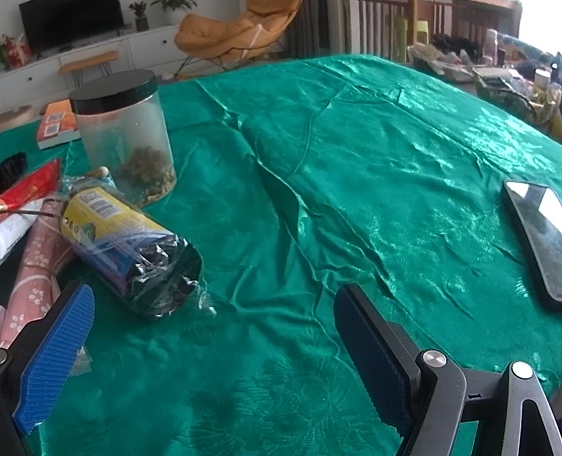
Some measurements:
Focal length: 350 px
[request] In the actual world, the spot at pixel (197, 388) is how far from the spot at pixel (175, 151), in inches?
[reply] 10.6 in.
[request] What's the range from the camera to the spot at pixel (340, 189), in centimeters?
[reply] 29.4 cm.
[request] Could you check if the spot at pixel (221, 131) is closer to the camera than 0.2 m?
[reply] No.
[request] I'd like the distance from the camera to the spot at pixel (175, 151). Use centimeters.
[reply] 35.5 cm.
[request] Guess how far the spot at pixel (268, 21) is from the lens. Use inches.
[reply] 75.7 in.
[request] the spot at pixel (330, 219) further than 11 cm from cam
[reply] Yes.
